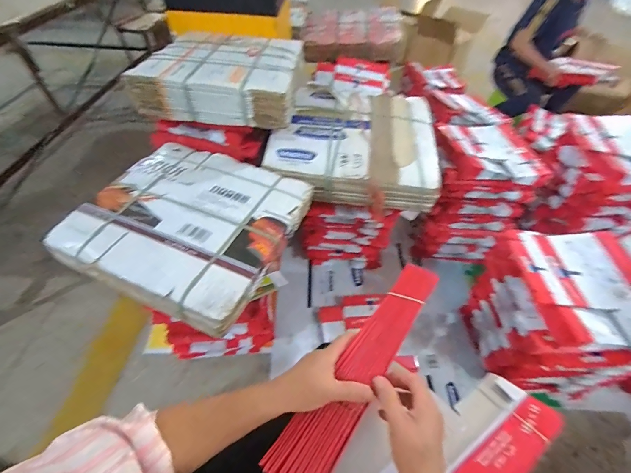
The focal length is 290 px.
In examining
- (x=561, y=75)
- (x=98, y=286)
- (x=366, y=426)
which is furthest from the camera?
(x=561, y=75)

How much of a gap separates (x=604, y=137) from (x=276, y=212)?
51.01 inches

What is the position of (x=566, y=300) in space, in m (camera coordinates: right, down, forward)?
(0.637, 0.163, 0.737)

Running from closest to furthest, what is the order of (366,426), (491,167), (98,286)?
(366,426) < (491,167) < (98,286)

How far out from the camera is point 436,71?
1.863m

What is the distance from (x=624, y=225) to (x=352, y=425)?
4.665 ft

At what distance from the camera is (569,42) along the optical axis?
6.207ft

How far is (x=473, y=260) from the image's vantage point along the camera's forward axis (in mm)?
1279

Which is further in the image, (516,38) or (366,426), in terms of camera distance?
(516,38)

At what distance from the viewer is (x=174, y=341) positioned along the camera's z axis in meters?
0.970

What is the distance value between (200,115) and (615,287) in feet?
3.942

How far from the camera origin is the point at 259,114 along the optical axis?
81.9 centimetres

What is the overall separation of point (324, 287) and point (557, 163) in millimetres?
1056

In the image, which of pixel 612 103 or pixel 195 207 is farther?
pixel 612 103

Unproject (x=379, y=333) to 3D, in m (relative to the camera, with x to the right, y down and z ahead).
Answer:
(0.091, 0.139, 0.416)

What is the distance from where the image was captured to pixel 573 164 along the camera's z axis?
1093mm

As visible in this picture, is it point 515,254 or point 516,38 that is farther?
point 516,38

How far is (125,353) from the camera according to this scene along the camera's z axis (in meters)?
1.070

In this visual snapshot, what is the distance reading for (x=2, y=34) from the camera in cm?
114.4

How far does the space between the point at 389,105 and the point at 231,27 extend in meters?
0.721

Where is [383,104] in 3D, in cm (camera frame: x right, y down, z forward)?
(24.0, -46.2, 102.0)

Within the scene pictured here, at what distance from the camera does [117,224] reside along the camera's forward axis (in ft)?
2.229

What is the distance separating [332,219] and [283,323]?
45.0 centimetres
